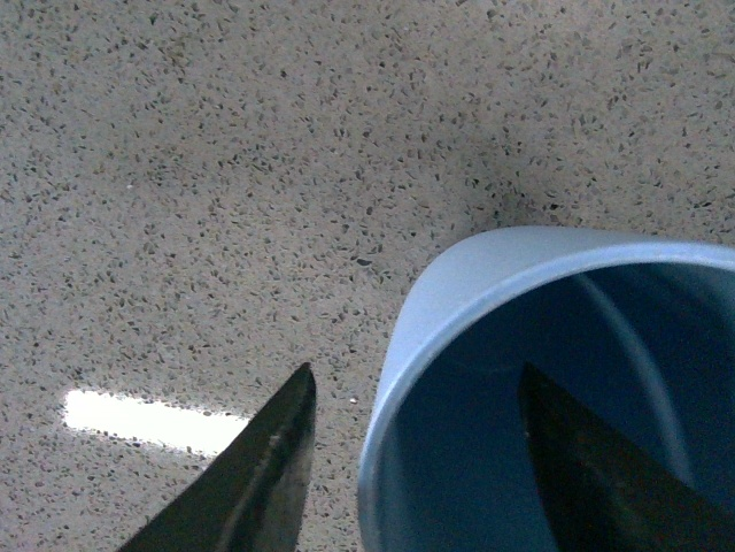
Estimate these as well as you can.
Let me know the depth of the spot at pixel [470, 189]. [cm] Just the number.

16

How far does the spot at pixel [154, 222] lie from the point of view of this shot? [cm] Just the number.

18

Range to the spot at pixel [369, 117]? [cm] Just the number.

16

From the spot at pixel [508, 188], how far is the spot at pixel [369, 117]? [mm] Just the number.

56

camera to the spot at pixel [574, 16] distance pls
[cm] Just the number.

16

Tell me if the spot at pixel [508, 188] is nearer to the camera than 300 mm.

yes

